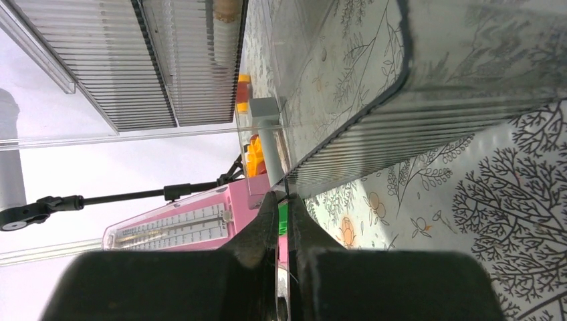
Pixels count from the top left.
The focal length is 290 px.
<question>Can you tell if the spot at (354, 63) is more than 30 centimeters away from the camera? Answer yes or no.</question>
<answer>No</answer>
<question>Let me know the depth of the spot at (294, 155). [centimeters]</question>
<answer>Looks like 29.2 centimeters.</answer>
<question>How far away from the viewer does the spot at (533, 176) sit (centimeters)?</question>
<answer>Around 7.8 centimeters.</answer>
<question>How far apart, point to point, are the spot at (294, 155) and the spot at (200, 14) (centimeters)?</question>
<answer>Estimated: 17.0 centimeters.</answer>
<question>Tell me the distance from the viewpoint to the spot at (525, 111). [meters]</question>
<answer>Its depth is about 0.078 meters.</answer>
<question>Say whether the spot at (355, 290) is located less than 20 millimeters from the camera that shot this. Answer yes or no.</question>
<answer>No</answer>
